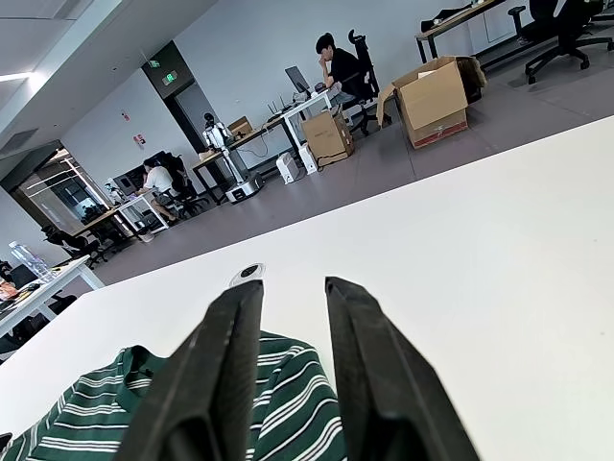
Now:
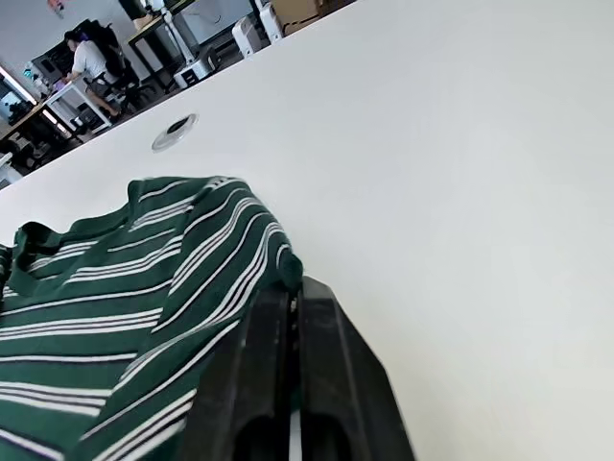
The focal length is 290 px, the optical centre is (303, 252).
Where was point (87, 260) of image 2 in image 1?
hidden
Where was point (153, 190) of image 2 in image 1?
hidden
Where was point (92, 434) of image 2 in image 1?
out of view
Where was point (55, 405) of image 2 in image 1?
out of view
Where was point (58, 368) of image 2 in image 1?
out of view
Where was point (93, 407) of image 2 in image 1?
out of view
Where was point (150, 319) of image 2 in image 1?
hidden
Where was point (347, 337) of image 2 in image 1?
on the gripper
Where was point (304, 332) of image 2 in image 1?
on the gripper
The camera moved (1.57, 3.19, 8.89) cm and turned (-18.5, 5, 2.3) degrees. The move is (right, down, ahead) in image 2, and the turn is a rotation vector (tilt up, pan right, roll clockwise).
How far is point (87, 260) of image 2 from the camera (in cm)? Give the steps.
Match in image 1: hidden, so can't triangulate
Depth ~ 22.0 cm
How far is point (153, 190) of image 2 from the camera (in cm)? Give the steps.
Match in image 1: hidden, so can't triangulate
Depth ~ 23.6 cm
